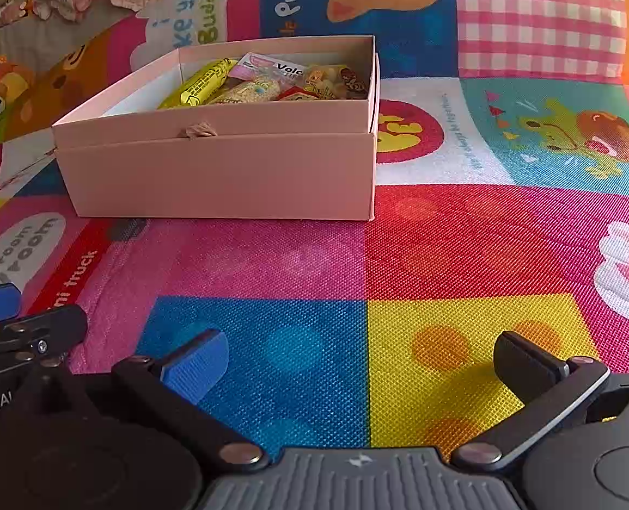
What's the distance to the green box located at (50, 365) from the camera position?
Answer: Can't see any green box.
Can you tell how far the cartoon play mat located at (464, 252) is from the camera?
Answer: 0.199 meters.
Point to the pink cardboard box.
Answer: (225, 170)
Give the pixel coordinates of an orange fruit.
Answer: Orange fruit not visible.
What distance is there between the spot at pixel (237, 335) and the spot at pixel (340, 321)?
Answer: 0.045 meters.
